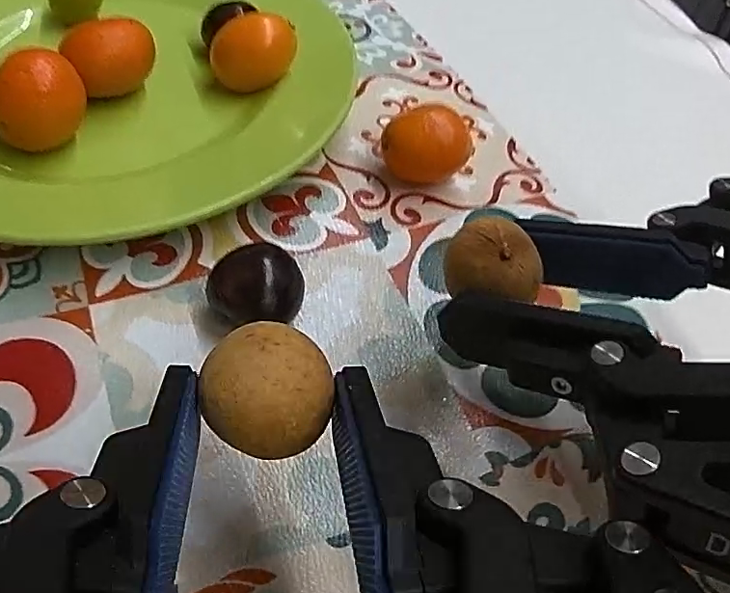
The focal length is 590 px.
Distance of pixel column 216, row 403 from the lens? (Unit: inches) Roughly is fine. 4 inches
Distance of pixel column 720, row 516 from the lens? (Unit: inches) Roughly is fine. 3 inches
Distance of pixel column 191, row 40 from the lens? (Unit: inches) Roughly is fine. 10 inches
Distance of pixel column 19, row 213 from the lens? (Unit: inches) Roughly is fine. 7 inches
